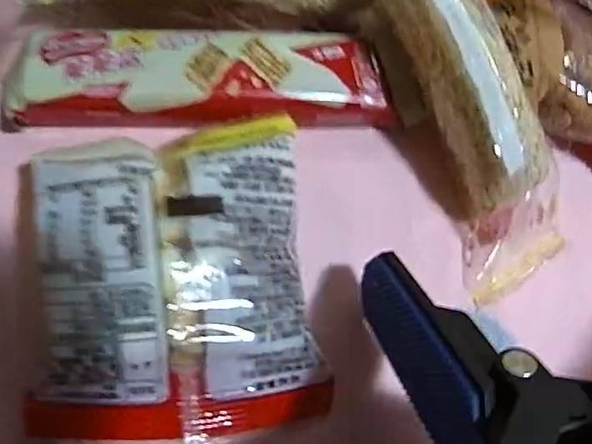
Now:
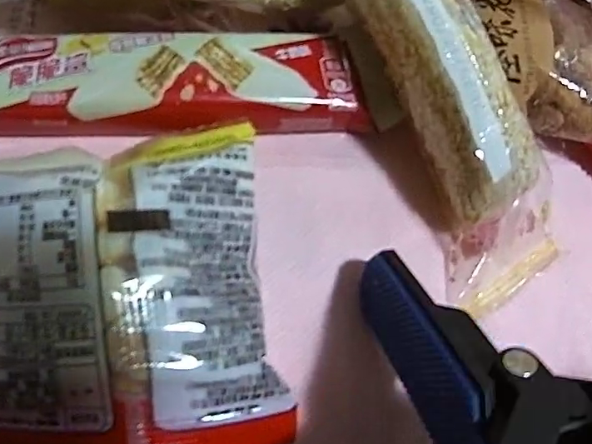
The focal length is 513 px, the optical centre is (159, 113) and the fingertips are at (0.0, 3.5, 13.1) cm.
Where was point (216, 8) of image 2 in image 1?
[254, 8]
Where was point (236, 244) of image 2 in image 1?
[279, 228]
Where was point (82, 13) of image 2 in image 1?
[126, 10]
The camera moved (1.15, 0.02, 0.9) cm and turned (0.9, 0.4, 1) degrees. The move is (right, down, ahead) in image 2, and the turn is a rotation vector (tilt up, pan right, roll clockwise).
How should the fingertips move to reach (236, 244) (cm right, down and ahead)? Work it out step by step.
Match in image 1: (279, 228)
Lens distortion: small
Corrected for the turn = (279, 228) rotated by (-0.9, -0.4, -1) degrees = (278, 234)
Parallax in x = 278 − 236 = 42 px
Pixels from centre = 278 − 159 = 119 px
Depth = (focal length × move right − pixels from centre × move ahead) ÷ parallax = (513 × 1.15 − 119 × 0.9) ÷ 42 = (589.95 − 107.1) ÷ 42 = 482.85 ÷ 42 = 11.5 cm
Right of the camera = (x − centre x) × depth ÷ focal length = (236 − 159) × 11.5 ÷ 513 = 1.7 cm
Down from the camera = (y − centre y) × depth ÷ focal length = (244 − 113) × 11.5 ÷ 513 = 2.9 cm
Offset = (right, down, depth) − fingertips = (1.7, 2.9, 11.5) − (0.0, 3.5, 13.1) = (1.7, -0.6, -1.6) cm
Is that point where the fingertips would close? yes
